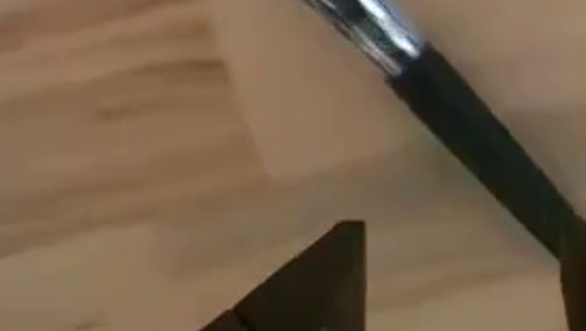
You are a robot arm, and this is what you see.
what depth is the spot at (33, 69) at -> The camera sees the spot at (33, 69) at a depth of 154 mm.
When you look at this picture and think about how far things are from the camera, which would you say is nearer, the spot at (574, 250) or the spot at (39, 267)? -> Looking at the spot at (574, 250) and the spot at (39, 267), what sits nearer the lens is the spot at (574, 250).
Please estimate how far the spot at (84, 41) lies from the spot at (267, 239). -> Taking depth into account, the spot at (84, 41) and the spot at (267, 239) are 58 mm apart.
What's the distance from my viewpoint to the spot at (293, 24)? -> The spot at (293, 24) sits 145 mm from the camera.
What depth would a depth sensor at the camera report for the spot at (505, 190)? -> The range from the camera to the spot at (505, 190) is 150 mm.
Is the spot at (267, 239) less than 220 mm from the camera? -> yes
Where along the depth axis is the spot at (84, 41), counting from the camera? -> The distance between the lens and the spot at (84, 41) is 151 mm.
